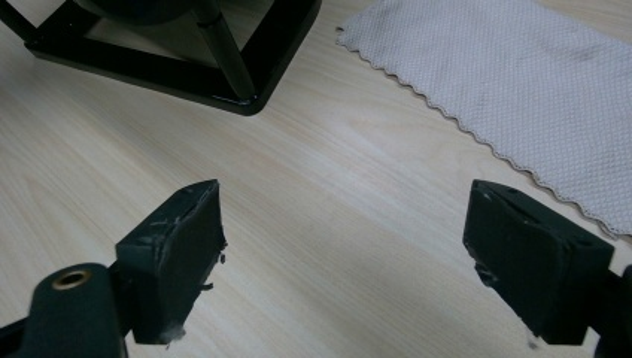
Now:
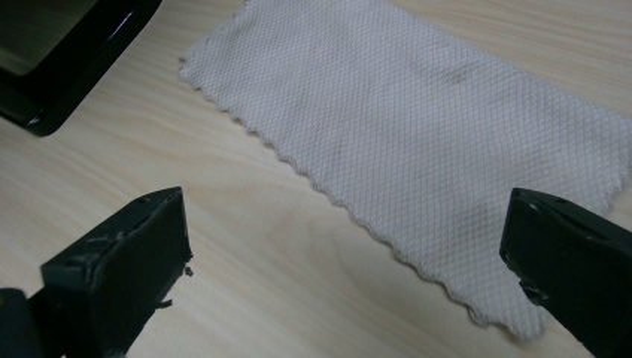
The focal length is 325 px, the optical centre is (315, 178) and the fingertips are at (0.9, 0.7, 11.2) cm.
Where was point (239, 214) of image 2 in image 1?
[397, 144]
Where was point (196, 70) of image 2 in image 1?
[352, 37]
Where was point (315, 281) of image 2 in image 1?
[465, 195]
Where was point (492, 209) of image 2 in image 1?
[619, 155]
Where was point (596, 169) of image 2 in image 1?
out of view
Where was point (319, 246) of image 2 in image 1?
[467, 171]
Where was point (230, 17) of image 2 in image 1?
[379, 0]
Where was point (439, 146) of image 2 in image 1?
[568, 106]
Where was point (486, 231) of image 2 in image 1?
[614, 170]
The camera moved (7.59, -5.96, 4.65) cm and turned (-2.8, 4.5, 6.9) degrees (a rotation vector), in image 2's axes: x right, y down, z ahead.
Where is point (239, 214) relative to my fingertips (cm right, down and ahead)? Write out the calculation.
Same point in image 1: (397, 144)
Lens distortion: small
With the camera's turn undone = (397, 144) rotated by (2.8, -4.5, -6.9) degrees = (365, 121)
Parallax in x = 365 - 239 = 126 px
Pixels from centre = 365 - 315 = 50 px
Depth = (focal length × move right - pixels from centre × move ahead) / parallax = (325 × 7.59 - 50 × 4.65) / 126 = (2466.75 - 232.5) / 126 = 2234.25 / 126 = 17.7 cm
Right of the camera = (x - centre x) × depth / focal length = (239 - 315) × 17.7 / 325 = -4.1 cm
Down from the camera = (y - centre y) × depth / focal length = (214 - 178) × 17.7 / 325 = 2.0 cm
From the fingertips = (right, down, depth) - fingertips = (-4.1, 2.0, 17.7) - (0.9, 0.7, 11.2) = (-5.0, 1.3, 6.5) cm
Between the fingers? no
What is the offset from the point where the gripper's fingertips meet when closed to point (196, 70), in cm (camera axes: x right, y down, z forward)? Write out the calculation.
Same point in image 1: (352, 37)
Lens distortion: small
With the camera's turn undone = (352, 37) rotated by (2.8, -4.5, -6.9) degrees = (308, 16)
Parallax in x = 308 - 196 = 112 px
Pixels from centre = 308 - 315 = -7 px
Depth = (focal length × move right - pixels from centre × move ahead) / parallax = (325 × 7.59 - (-7) × 4.65) / 112 = (2466.75 - (-32.55)) / 112 = 2499.3 / 112 = 22.3 cm
Right of the camera = (x - centre x) × depth / focal length = (196 - 315) × 22.3 / 325 = -8.2 cm
Down from the camera = (y - centre y) × depth / focal length = (70 - 178) × 22.3 / 325 = -7.4 cm
From the fingertips = (right, down, depth) - fingertips = (-8.2, -7.4, 22.3) - (0.9, 0.7, 11.2) = (-9.1, -8.1, 11.1) cm
Between the fingers? no
